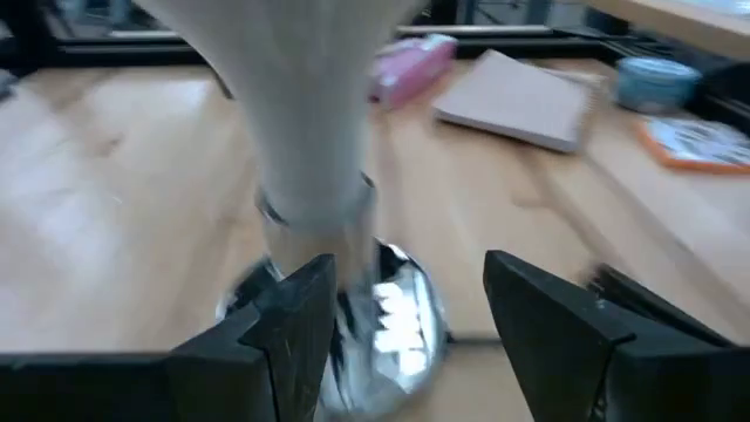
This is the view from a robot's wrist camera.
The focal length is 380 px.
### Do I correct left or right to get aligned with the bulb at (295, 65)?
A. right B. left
B

